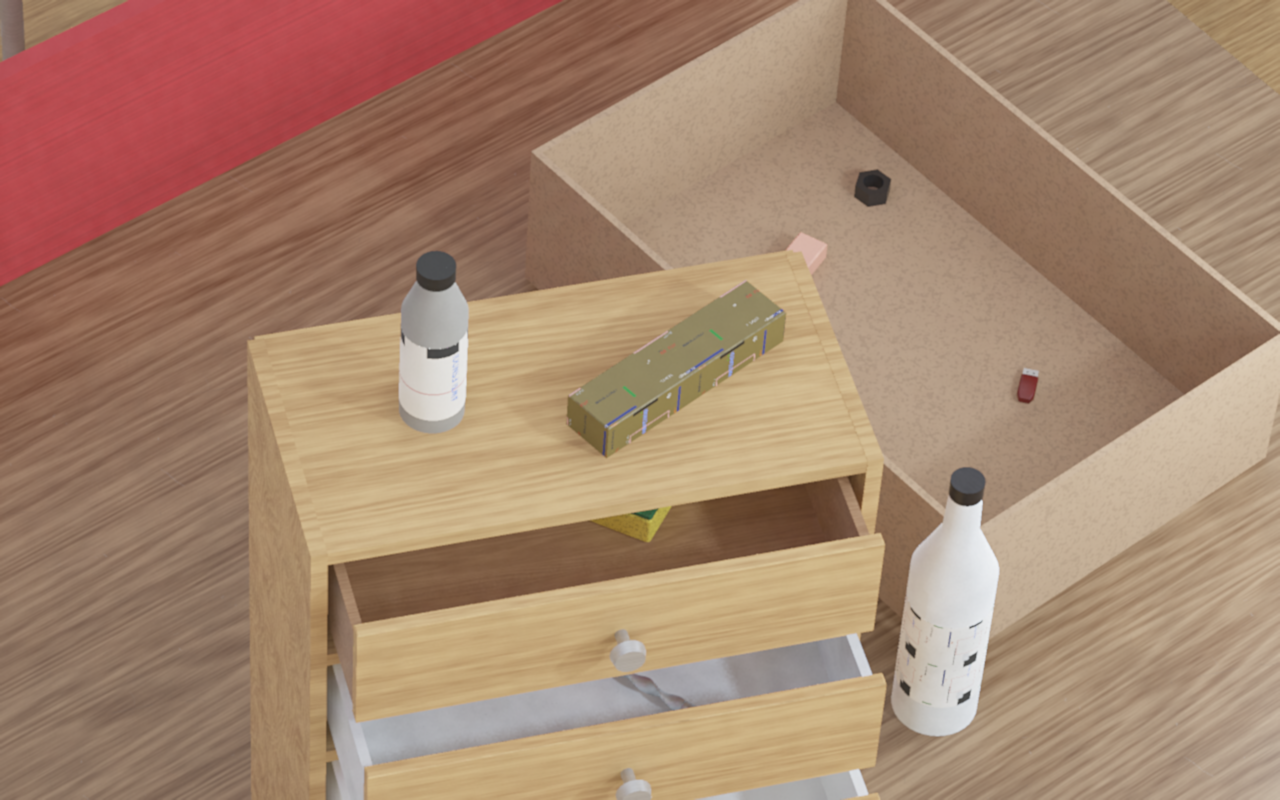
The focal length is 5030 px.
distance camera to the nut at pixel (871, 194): 4.86 meters
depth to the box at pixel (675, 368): 3.84 meters
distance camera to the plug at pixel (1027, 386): 4.71 meters
